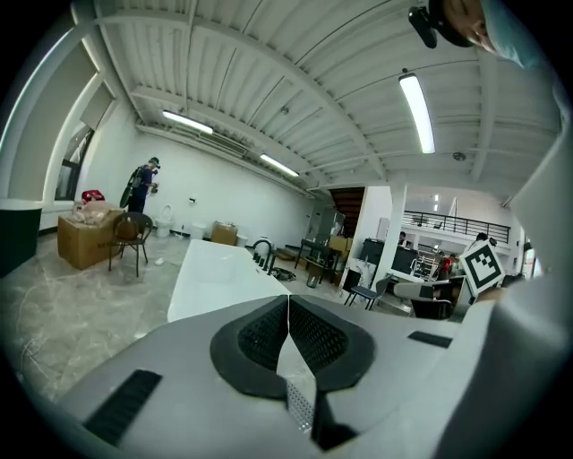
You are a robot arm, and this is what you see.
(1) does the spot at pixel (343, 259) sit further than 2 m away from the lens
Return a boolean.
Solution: true
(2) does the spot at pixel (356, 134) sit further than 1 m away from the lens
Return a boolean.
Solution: true
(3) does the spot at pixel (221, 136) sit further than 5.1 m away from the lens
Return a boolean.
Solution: false
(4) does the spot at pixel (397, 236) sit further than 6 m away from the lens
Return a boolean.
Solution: false
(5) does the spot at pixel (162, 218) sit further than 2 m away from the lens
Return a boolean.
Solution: true
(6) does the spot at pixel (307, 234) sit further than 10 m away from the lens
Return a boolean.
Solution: false
